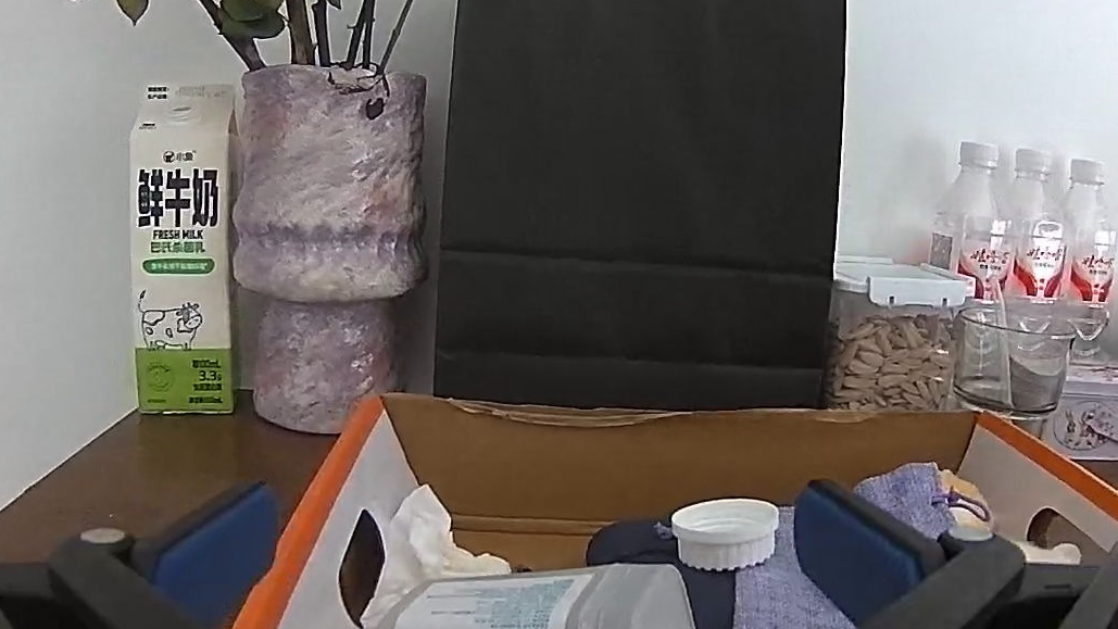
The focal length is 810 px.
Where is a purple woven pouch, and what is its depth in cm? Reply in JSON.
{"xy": [784, 608], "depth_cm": 25.0}
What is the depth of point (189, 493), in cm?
41.9
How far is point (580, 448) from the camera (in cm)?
39.3
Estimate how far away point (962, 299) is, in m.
0.507
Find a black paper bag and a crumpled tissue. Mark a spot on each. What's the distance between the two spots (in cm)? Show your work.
Black paper bag: at (643, 179), depth ≈ 50.5 cm
Crumpled tissue: at (426, 532), depth ≈ 32.5 cm
Gap across the image ≈ 20.4 cm
Depth gap = 50.5 - 32.5 = 18.0 cm
Straight-line distance = √(gap across the image² + depth gap²) = √(20.4² + 18.0²) = 27.2 cm
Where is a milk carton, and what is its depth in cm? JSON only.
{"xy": [181, 255], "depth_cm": 52.4}
